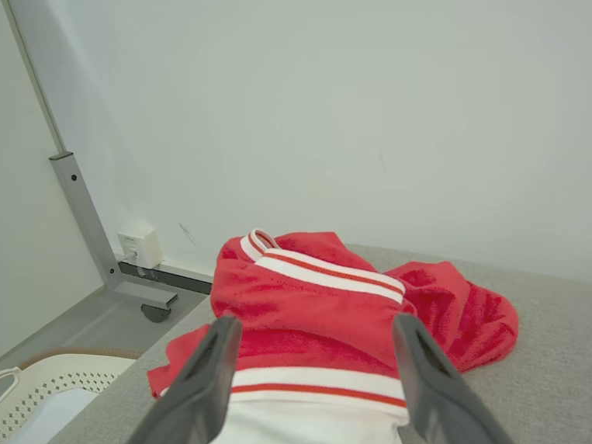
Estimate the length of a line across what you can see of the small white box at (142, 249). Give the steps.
True span ~ 10.9 cm
Edge pixels: (133, 224), (148, 267)
Span in pixels = sqrt((148 - 133)**2 + (267 - 224)**2) = 46 px
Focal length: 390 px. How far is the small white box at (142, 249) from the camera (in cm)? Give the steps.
Distance = focal length * true span / span in pixels = 390 * 10.9 / 46 = 92.4 cm
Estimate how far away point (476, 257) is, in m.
0.607
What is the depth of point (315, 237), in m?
0.309
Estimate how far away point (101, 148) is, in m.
0.870
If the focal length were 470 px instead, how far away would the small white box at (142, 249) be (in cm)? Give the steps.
Distance = focal length * true span / span in pixels = 470 * 10.9 / 46 = 111.4 cm
